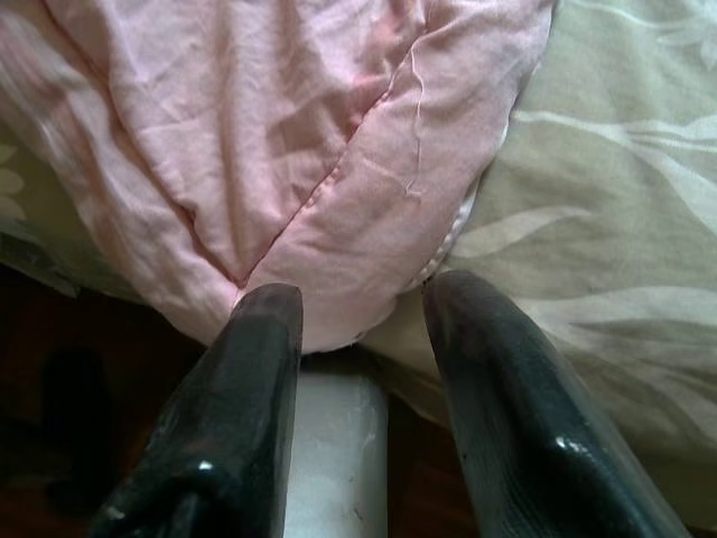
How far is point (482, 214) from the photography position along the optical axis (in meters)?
0.169

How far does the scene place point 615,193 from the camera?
6.71 inches

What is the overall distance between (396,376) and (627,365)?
0.097 m

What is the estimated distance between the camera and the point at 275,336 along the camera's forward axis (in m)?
0.075

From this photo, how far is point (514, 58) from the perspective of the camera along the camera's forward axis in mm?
149

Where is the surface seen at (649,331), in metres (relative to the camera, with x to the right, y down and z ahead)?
(0.112, 0.025, 0.168)

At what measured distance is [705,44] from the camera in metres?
0.177

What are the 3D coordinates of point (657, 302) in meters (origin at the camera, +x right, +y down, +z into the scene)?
(0.114, 0.014, 0.167)

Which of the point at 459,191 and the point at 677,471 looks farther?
the point at 677,471

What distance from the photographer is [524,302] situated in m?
0.172

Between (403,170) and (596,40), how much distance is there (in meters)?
0.103

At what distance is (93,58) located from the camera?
149 mm

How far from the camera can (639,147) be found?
17.2 centimetres

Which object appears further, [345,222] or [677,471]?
[677,471]

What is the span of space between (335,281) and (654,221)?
0.407 ft

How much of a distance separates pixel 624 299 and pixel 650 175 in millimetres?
49

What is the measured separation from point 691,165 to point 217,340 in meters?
0.187

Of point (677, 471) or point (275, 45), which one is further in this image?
point (677, 471)

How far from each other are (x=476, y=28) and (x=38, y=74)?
14.9cm

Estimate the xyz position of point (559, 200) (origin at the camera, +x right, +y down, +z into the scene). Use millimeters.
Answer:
(78, -25, 171)

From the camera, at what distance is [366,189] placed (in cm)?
15.2
